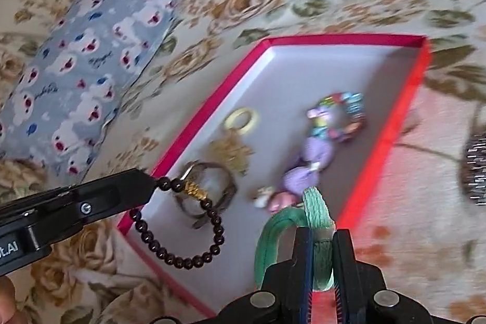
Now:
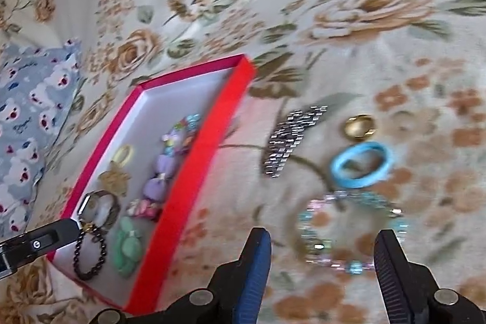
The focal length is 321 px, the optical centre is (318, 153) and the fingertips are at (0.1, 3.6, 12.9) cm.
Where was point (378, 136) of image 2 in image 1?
out of view
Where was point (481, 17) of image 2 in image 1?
out of view
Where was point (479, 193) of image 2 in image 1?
out of view
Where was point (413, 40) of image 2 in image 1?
out of view
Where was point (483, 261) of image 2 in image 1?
out of view
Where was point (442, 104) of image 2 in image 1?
out of view
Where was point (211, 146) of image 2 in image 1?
[390, 143]
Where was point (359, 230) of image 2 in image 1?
out of view
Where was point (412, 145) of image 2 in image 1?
out of view
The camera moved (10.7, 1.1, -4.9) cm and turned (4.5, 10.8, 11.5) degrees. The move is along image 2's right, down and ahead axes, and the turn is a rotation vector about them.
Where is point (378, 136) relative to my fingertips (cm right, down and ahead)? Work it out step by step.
In image 1: out of view, so can't triangulate
Estimated depth ≈ 22.5 cm
Right of the camera = (x - centre x) * depth / focal length = (378 - 318) * 22.5 / 321 = 4.2 cm
Down from the camera = (y - centre y) * depth / focal length = (136 - 153) * 22.5 / 321 = -1.2 cm
Offset = (right, down, depth) - fingertips = (4.2, -1.2, 22.5) - (0.1, 3.6, 12.9) = (4.1, -4.8, 9.6) cm
Between the fingers? no
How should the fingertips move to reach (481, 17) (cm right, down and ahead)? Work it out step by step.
In image 1: out of view, so can't triangulate
Estimated depth ≈ 25.4 cm
Right of the camera ≈ 15.3 cm
Down from the camera ≈ -12.7 cm
Offset = (right, down, depth) - fingertips = (15.3, -12.7, 25.4) - (0.1, 3.6, 12.9) = (15.2, -16.3, 12.5) cm
Between the fingers? no
